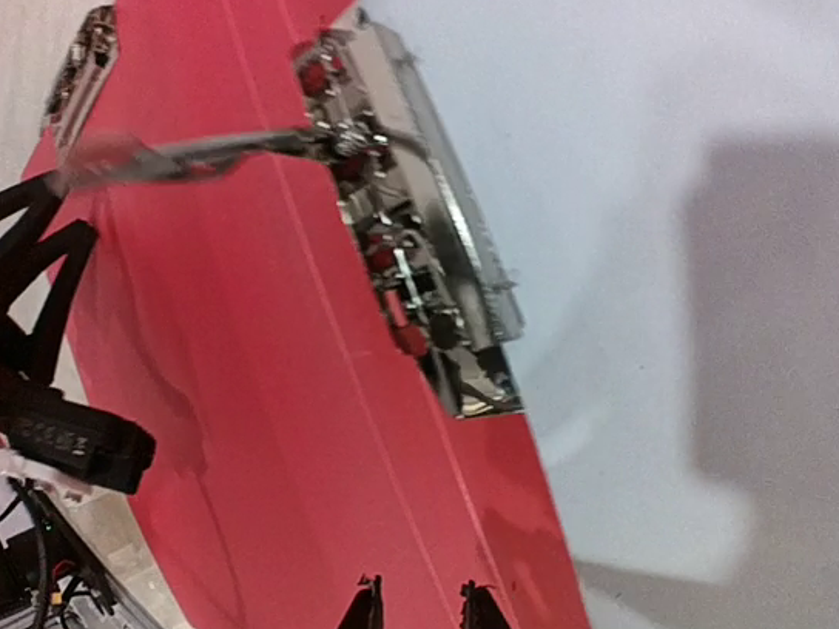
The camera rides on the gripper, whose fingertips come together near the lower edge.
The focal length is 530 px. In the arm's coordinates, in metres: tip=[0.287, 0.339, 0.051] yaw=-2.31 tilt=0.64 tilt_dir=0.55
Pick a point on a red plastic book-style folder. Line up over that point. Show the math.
Red plastic book-style folder: at (312, 470)
Spot straight below the gripper: (506, 523)
Gap right in the picture ≈ -0.065 m
Gap up in the picture ≈ -0.005 m, ignoring height (the point only appears above the landing spot because of the viewpoint)
Picture right, in the arm's axes = (cos(yaw), sin(yaw)) = (cos(-2.31), sin(-2.31)) = (-0.674, -0.739)
Picture up, in the arm's axes = (-sin(yaw), cos(yaw)) = (0.739, -0.674)
Move = gap right × picture right + gap up × picture up = -0.065 × (-0.674, -0.739) + (-0.005) × (0.739, -0.674) = (0.040, 0.051) m
Target = tip + move = (0.287, 0.339) + (0.040, 0.051) = (0.327, 0.390) m
Distance to move = √(0.040² + 0.051²) = 0.065 m
Lined up before moving (within 0.02 m)? 0.065 ≥ 0.02, so no
